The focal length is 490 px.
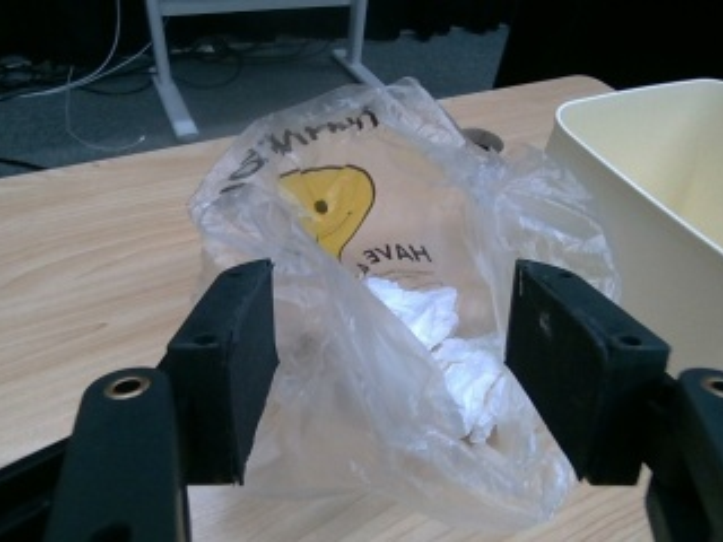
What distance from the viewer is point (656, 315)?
0.22 meters

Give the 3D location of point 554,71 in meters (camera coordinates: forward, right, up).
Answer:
(1.328, 0.516, 0.536)

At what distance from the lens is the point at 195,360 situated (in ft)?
0.23

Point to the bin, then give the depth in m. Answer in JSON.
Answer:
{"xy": [699, 213], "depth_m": 0.335}

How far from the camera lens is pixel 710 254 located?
0.629 feet

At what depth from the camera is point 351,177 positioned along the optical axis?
0.26m

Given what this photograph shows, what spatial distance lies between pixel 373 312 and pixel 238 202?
75 mm

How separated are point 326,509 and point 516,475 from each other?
0.402 ft

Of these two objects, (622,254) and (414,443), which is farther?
(622,254)

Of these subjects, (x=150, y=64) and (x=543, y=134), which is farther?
(x=150, y=64)

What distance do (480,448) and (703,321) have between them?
11.5cm

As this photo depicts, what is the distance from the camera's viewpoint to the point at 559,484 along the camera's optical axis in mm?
162

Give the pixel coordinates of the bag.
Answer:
(396, 315)

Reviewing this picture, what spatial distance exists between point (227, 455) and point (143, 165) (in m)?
0.39

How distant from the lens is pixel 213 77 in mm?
1839

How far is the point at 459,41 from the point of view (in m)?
2.37

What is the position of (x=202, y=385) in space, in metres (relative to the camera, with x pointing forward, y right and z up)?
(0.071, -0.023, -0.017)

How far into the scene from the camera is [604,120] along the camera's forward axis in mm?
286
